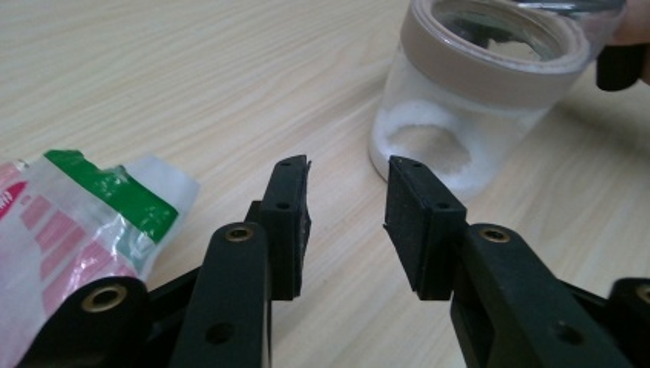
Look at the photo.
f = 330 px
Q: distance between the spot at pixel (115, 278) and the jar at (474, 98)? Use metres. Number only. 0.149
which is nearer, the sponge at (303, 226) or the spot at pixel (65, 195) Sponge not found
